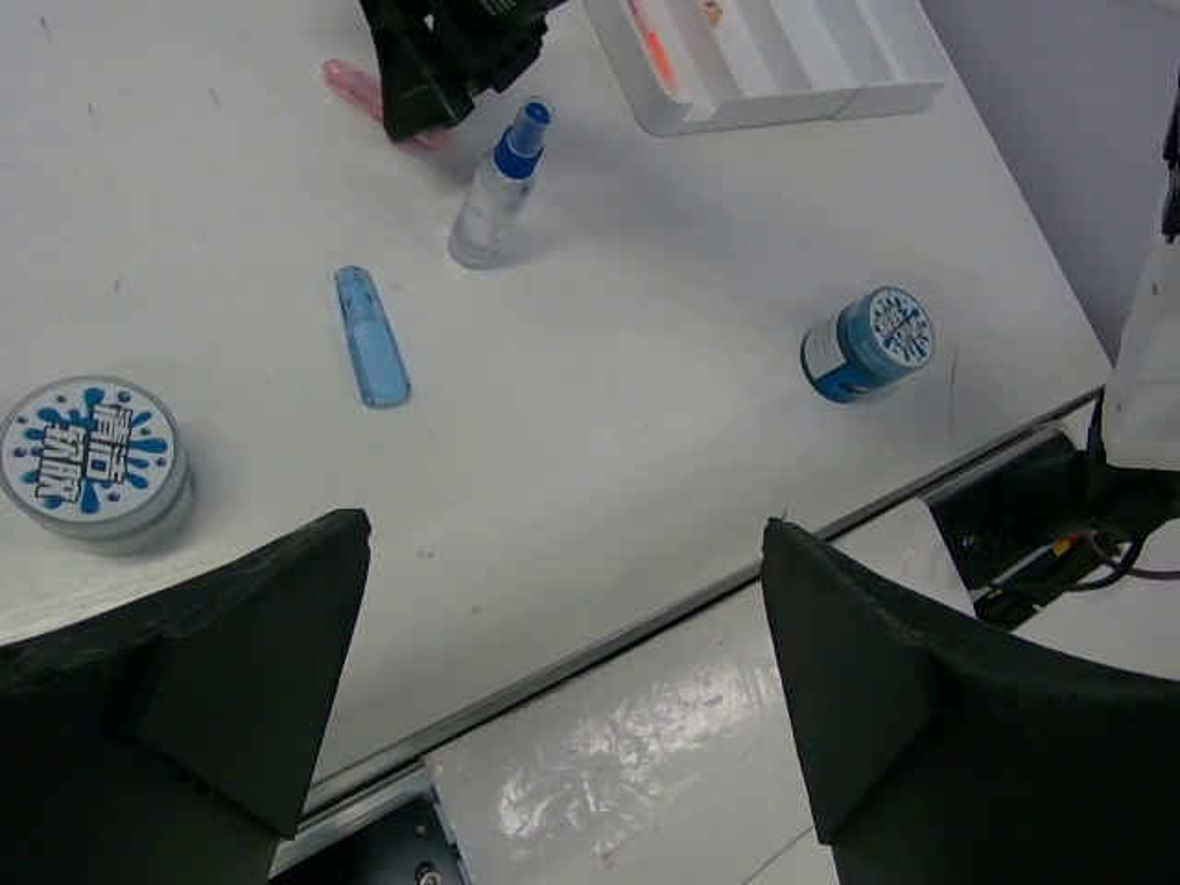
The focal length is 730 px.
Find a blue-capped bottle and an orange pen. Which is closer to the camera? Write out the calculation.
Blue-capped bottle: at (506, 176), depth ≈ 37.7 cm
Orange pen: at (657, 54), depth ≈ 57.5 cm
Depths: 37.7 < 57.5
Closer to the camera: blue-capped bottle
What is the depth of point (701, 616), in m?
0.442
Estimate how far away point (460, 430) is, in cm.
42.2
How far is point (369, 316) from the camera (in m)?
0.407
